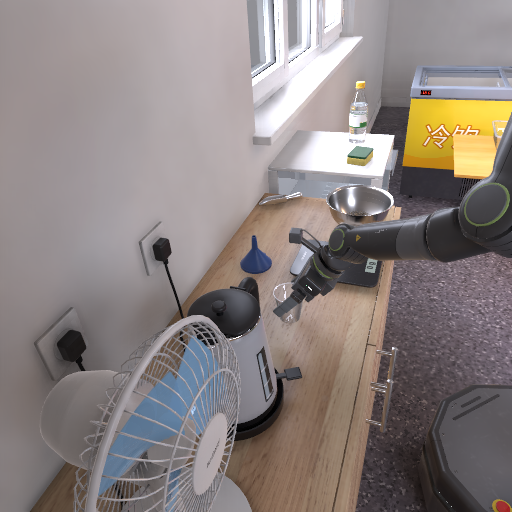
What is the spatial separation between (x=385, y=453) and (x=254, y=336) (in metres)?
1.140

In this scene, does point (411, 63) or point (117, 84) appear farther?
point (411, 63)

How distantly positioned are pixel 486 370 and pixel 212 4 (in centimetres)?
170.6

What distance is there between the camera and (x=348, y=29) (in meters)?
2.724

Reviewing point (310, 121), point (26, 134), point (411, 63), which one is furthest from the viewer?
point (411, 63)

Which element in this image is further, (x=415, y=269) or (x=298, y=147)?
(x=415, y=269)

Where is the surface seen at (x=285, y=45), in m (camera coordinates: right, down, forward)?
(0.116, -0.830, 1.715)

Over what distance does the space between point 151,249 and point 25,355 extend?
32.2cm

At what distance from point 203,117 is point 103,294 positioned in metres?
0.494

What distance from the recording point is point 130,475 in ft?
1.556

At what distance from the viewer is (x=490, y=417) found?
1348 millimetres

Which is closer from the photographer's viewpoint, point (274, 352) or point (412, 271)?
point (274, 352)

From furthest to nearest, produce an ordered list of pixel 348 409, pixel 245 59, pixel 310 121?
pixel 310 121
pixel 245 59
pixel 348 409

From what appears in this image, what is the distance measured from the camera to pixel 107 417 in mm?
435

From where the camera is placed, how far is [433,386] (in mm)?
1767

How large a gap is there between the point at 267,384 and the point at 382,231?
32.0cm

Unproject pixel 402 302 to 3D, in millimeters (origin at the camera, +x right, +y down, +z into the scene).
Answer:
(740, 235, 2197)

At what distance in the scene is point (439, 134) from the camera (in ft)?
8.990

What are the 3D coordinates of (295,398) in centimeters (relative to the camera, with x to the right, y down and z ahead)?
(7.4, 26.6, 81.1)

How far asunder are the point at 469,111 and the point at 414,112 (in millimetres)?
312

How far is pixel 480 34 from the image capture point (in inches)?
168.18

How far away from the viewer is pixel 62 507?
2.210ft

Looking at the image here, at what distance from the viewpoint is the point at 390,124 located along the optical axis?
173.82 inches
